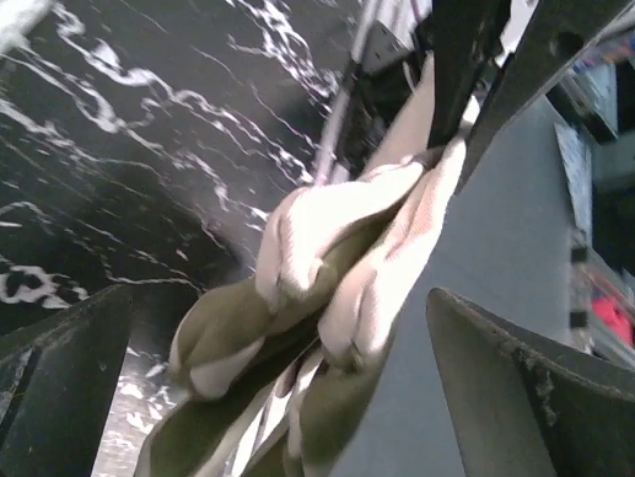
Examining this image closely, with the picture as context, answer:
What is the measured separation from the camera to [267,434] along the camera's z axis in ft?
1.20

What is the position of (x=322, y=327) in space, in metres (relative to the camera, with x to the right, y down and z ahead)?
(0.001, 0.019, 0.105)

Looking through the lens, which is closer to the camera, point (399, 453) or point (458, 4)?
point (458, 4)

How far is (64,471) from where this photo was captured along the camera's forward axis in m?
0.10

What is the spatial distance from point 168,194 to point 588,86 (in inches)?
34.89

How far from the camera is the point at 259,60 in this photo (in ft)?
1.43

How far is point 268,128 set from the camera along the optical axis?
0.43 metres

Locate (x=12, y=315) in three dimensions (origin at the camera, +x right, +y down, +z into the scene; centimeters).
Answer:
(-17.8, 4.5, 26.7)

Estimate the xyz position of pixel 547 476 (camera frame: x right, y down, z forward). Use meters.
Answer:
(0.040, 0.041, 0.086)

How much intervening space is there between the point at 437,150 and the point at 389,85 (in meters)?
0.34

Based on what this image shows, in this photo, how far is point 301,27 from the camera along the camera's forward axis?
0.48m

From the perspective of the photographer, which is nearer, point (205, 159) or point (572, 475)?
point (572, 475)

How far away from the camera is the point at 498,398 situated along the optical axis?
0.343 feet

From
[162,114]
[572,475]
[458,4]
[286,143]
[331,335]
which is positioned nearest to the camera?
[572,475]

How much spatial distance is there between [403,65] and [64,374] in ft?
1.46

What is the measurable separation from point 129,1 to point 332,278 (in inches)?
13.62

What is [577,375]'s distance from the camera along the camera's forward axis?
0.08 metres

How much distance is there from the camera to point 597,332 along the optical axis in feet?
2.66

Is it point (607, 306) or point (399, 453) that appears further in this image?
point (607, 306)

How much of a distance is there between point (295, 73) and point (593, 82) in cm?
75.1

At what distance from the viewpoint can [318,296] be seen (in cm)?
10.5

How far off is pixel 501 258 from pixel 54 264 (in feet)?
1.77

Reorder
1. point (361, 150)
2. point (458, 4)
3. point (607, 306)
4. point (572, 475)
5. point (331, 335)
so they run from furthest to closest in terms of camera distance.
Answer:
point (607, 306)
point (361, 150)
point (458, 4)
point (331, 335)
point (572, 475)
